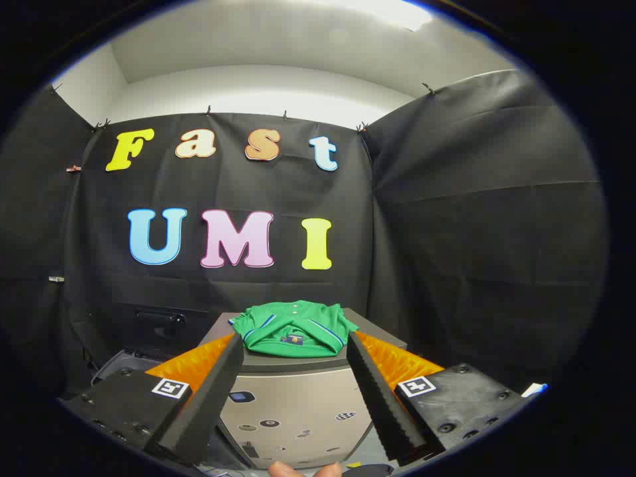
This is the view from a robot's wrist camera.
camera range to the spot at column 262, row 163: 1096 mm
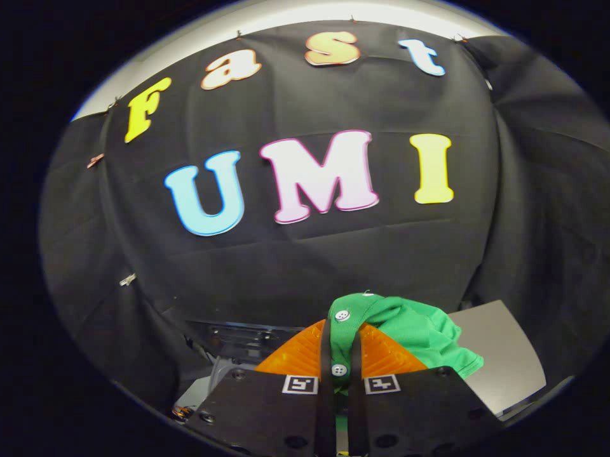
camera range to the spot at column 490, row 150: 513 mm
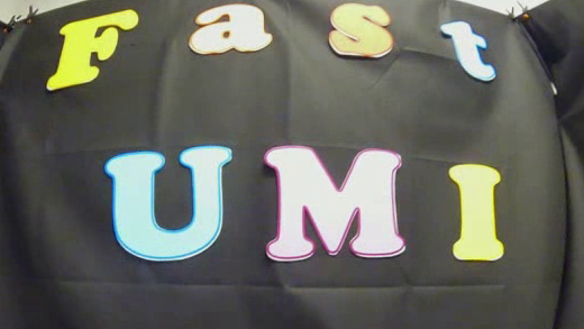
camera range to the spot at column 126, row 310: 754 mm
